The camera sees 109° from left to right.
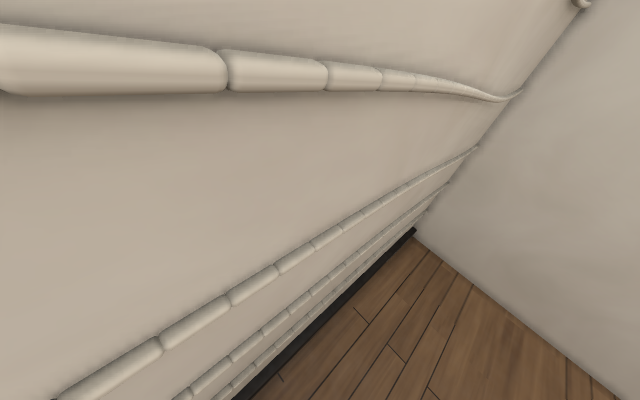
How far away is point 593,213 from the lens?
845mm

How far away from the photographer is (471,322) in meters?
1.070

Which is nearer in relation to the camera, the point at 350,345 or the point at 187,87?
the point at 187,87

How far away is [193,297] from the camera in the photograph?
0.621ft

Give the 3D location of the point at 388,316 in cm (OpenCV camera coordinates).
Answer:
(29.6, 50.4, 99.1)

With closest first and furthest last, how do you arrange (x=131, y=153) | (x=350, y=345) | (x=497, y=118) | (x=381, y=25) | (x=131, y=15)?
1. (x=131, y=15)
2. (x=131, y=153)
3. (x=381, y=25)
4. (x=350, y=345)
5. (x=497, y=118)

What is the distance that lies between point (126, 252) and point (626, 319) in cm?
154.7

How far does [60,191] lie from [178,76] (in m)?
0.063

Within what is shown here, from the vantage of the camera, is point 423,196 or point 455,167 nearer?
point 423,196

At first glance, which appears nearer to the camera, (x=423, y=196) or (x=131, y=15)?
(x=131, y=15)

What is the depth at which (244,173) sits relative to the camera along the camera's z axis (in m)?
0.143

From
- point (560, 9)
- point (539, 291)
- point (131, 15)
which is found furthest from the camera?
point (539, 291)

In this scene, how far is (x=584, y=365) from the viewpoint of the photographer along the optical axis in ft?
3.357

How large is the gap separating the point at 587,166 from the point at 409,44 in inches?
42.70

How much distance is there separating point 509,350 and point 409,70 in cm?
135.5

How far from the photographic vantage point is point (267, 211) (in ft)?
0.615

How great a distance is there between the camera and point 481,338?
1023mm

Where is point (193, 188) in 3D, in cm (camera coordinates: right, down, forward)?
(-6.8, -0.6, 12.4)

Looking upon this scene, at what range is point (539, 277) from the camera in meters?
1.028

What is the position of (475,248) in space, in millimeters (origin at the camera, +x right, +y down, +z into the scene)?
(798, 249, 1176)

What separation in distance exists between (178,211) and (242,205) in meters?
0.042

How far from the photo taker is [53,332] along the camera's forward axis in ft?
0.387

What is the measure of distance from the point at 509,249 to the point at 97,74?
140.9 centimetres
